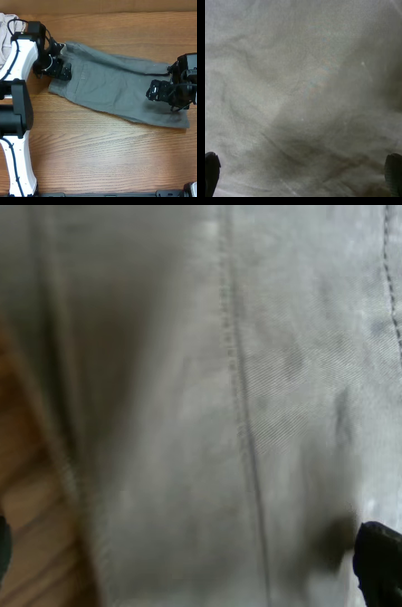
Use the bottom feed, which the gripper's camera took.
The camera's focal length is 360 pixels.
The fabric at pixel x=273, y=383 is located 1.9 in from the end effector's fingertips.
